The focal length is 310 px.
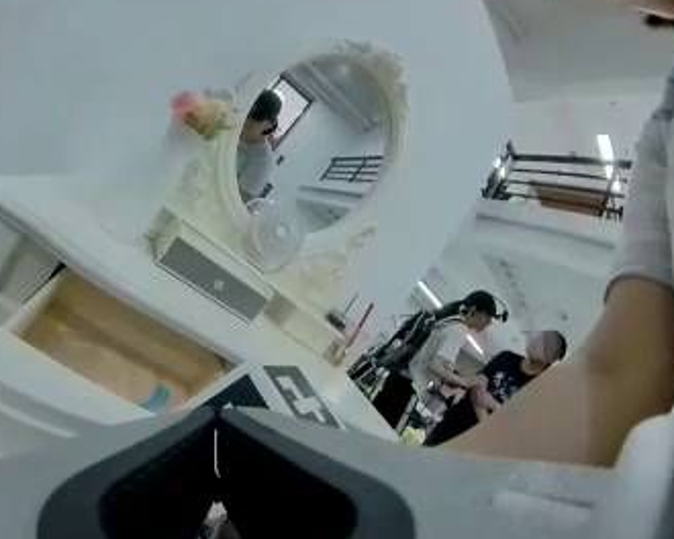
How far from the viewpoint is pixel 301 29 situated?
748mm

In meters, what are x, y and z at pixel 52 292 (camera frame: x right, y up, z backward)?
(-0.376, -0.038, -0.296)

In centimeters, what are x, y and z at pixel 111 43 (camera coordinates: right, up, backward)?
(-51.4, 58.8, -51.9)

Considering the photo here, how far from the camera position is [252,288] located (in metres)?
0.602

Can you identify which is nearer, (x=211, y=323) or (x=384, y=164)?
(x=211, y=323)

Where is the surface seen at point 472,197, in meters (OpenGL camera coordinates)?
(0.550, 0.278, -1.269)

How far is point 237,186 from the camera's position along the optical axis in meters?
0.775

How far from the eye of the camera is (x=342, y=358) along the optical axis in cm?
94.4

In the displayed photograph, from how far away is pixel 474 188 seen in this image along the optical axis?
126.3cm

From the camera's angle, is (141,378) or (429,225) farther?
(429,225)

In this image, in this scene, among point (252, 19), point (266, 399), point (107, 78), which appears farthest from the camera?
point (252, 19)

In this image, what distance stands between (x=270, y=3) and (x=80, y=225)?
793 mm

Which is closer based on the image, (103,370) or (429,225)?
(103,370)

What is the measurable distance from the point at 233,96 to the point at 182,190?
0.931 feet

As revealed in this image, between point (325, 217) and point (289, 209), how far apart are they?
8.14 inches

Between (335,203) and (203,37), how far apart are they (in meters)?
0.632

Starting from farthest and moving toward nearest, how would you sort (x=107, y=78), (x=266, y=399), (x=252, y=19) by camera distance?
(x=252, y=19)
(x=107, y=78)
(x=266, y=399)

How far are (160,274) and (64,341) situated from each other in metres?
0.196

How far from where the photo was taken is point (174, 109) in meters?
0.397

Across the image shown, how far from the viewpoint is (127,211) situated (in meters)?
0.431

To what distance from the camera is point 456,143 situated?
113.5 centimetres

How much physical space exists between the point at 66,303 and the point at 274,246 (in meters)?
0.512

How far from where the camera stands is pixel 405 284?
1.201m
